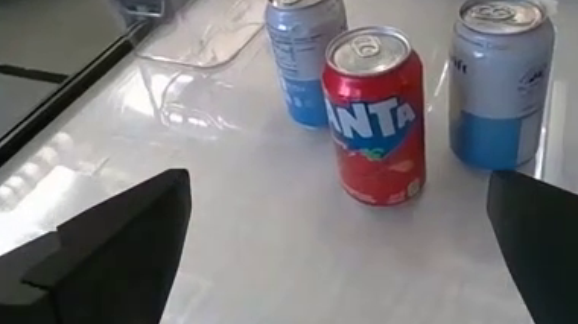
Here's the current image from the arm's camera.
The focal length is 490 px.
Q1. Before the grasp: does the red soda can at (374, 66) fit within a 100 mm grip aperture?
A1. Yes.

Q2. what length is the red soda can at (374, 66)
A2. Approximately 123 mm.

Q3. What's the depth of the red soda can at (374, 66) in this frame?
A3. Approximately 296 mm.

